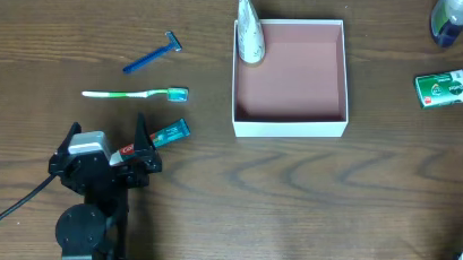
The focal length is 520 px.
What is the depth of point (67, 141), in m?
0.722
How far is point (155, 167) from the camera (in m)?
0.739
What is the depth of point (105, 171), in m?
0.689
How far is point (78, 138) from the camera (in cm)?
75.6
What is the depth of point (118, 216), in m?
0.677
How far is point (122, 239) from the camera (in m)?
0.672
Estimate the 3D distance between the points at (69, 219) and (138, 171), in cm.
12.3
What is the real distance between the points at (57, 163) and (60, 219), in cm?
12.3
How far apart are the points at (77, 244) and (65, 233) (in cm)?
2.1
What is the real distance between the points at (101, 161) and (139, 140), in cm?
5.7
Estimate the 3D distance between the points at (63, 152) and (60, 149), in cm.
0.8
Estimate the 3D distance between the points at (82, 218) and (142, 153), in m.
0.132
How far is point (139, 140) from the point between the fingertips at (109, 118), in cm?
8.1
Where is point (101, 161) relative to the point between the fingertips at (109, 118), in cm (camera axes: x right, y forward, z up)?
0.7, -6.0, -5.5
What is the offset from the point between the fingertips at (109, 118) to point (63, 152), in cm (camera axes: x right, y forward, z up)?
-4.7, -5.2, -4.4
